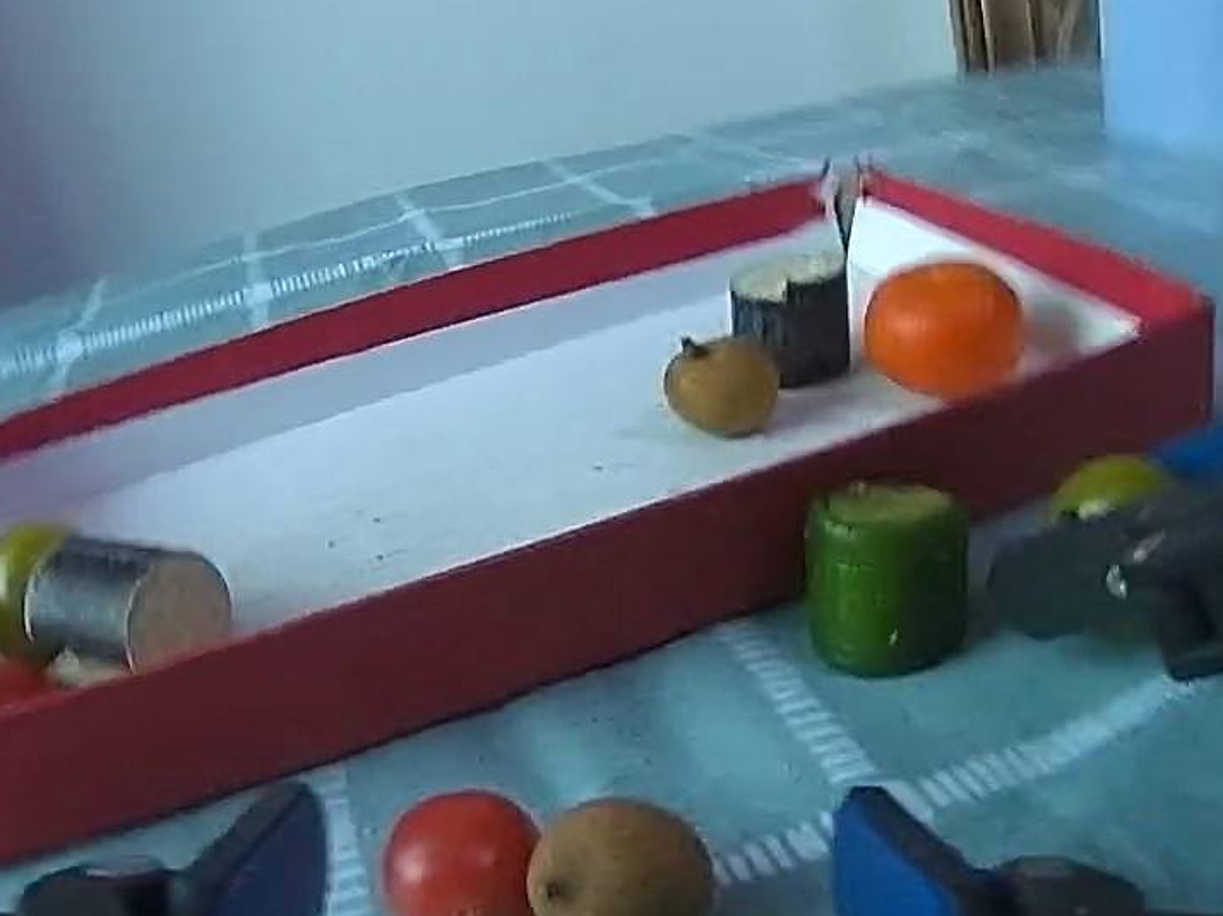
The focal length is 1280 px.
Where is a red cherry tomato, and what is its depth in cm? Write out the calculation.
Location: (456, 855)
Opposite edges: (384, 871), (526, 871)
Size in pixels = 526 - 384 = 142 px
True size ~ 2.1 cm
Depth = focal length * true size / size in pixels = 1280 * 2.1 / 142 = 18.9 cm
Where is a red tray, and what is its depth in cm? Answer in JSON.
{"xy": [446, 500], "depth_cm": 33.3}
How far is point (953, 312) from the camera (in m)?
0.33
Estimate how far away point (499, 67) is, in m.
1.17
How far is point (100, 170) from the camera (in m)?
1.21
